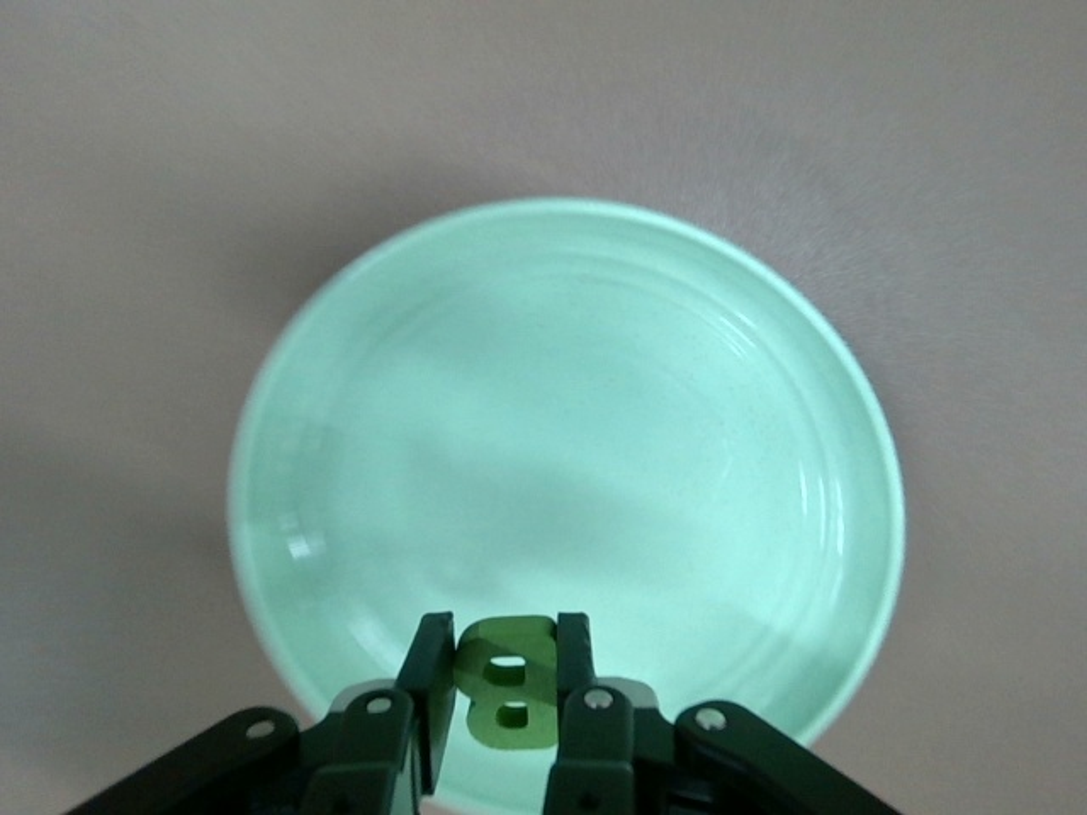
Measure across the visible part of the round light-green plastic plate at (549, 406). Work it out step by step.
Real size ≈ 19.0 cm
Opposite edges: (236, 446), (899, 481)
Size in pixels = √((899 − 236)² + (481 − 446)²) = 664 px
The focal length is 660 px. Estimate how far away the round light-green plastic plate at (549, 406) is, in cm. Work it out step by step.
Depth = focal length × real size / size in pixels = 660 × 19.0 / 664 = 18.9 cm
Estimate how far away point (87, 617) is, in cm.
24.1
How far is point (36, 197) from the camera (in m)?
0.210
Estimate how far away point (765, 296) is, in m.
0.174
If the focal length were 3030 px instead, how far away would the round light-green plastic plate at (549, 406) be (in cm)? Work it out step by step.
Depth = focal length × real size / size in pixels = 3030 × 19.0 / 664 = 86.7 cm
